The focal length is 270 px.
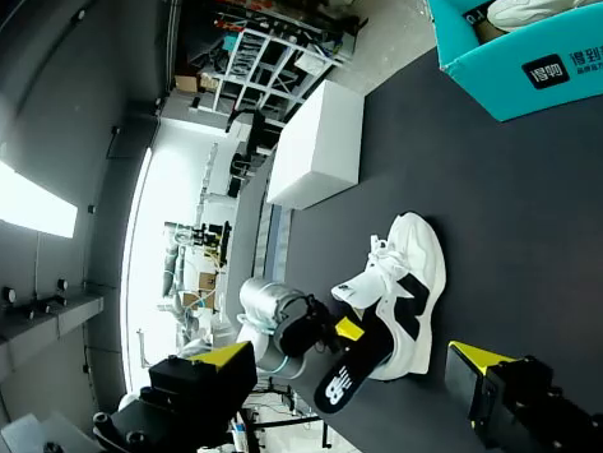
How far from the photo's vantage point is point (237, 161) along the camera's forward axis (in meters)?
3.69

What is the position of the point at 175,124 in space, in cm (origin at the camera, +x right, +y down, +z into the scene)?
(-251.2, -197.6, 453.6)

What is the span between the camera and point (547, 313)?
21.3 cm

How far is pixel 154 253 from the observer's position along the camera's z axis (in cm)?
423.5

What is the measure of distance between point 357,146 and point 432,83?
276 mm

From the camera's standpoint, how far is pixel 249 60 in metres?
3.26

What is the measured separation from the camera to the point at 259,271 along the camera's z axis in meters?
1.51

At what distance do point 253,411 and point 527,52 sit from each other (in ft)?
16.92

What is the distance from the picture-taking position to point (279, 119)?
4446 millimetres

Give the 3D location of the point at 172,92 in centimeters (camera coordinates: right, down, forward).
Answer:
(-268.8, -267.4, 445.9)

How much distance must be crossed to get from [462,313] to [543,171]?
9.81 inches

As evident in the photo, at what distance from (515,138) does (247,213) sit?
78.57 inches

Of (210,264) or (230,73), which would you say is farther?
(210,264)

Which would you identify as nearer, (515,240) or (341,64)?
(515,240)

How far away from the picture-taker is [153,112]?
4256 millimetres

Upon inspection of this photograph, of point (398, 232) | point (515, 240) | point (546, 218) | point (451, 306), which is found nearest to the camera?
point (546, 218)

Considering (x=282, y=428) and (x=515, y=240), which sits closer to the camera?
(x=515, y=240)

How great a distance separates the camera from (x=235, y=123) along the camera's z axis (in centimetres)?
360.7

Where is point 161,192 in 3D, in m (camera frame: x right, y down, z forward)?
(-2.567, -0.654, 4.369)

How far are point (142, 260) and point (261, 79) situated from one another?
12.092 feet

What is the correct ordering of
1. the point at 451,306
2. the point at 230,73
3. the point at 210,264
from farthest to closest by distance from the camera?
the point at 210,264 → the point at 230,73 → the point at 451,306

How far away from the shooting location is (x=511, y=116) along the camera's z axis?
0.30m

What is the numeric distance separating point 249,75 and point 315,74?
103.0cm
